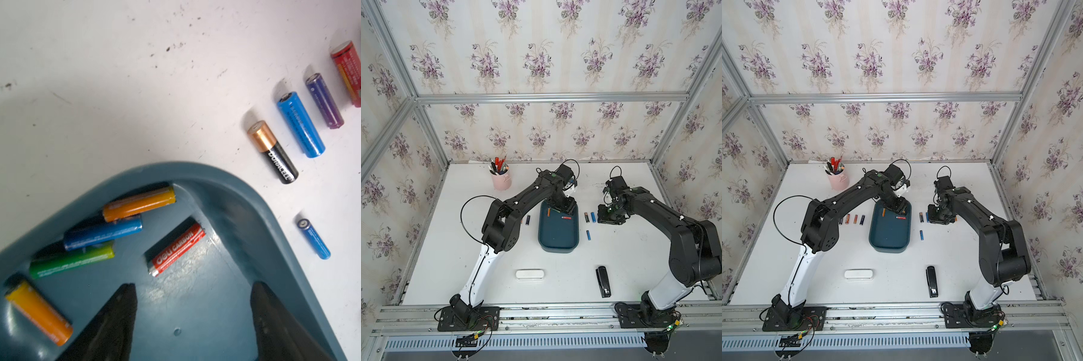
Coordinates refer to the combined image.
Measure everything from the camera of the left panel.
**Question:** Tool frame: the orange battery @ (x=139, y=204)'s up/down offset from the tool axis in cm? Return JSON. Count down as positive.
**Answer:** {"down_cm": -2.1}

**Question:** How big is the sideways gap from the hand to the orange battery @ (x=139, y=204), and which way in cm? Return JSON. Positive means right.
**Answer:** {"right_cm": -3.4}

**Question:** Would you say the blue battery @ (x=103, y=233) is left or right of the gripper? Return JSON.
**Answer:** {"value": "left"}

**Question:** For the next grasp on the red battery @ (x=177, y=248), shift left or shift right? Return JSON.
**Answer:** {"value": "left"}

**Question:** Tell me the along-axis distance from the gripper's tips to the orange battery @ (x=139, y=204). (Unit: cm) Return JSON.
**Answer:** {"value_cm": 3.9}

